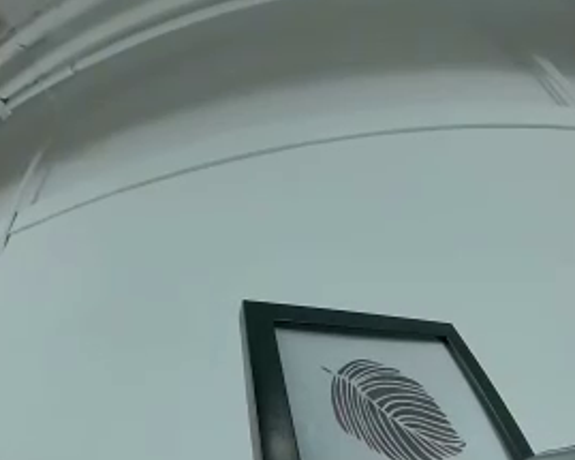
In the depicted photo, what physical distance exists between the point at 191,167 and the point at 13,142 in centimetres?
199.4

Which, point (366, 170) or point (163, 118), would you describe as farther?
point (163, 118)

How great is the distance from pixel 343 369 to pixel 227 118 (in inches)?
53.56

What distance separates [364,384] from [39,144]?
2.477 meters

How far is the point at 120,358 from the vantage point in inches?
31.01

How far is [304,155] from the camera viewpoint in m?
1.105

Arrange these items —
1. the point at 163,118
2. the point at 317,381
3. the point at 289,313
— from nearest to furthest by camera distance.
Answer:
the point at 317,381, the point at 289,313, the point at 163,118

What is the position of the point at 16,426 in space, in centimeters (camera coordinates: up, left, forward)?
(-56.8, 89.9, 71.9)

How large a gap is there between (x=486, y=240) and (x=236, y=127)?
97.7 centimetres

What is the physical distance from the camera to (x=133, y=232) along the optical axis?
108.3cm

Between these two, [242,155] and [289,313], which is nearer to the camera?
[289,313]

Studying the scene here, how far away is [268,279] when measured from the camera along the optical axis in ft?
2.745

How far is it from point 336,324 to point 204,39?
2.388 meters

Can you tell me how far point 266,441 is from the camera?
0.345 ft

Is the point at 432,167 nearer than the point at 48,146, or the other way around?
the point at 432,167

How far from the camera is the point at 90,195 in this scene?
51.18 inches

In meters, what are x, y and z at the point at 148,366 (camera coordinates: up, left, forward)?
(-0.344, 0.372, 0.753)

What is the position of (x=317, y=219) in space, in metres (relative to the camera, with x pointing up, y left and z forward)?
(0.031, -0.083, 0.924)

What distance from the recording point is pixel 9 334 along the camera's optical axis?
0.962 metres

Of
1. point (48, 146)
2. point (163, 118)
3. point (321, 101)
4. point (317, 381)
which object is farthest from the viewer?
point (48, 146)

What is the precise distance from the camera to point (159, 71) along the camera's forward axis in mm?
1940

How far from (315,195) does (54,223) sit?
1.136m

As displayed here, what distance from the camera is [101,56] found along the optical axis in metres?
1.364
